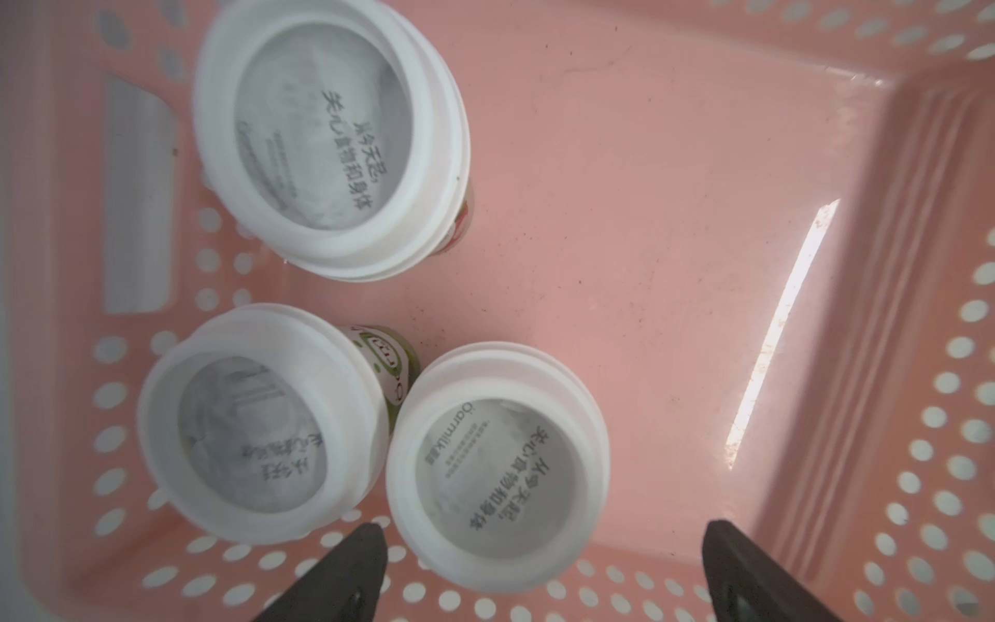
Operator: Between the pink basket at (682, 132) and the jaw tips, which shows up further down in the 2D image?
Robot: In the 2D image, the jaw tips appear further down.
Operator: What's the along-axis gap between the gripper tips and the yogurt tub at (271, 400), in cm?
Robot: 2.0 centimetres in the pointing direction.
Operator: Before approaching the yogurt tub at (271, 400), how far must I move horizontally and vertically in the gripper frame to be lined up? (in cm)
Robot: Go 7.5 centimetres to the left and 2.5 centimetres up.
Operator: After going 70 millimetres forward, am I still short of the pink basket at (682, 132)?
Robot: yes
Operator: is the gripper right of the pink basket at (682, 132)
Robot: no
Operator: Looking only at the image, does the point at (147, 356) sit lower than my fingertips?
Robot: No.
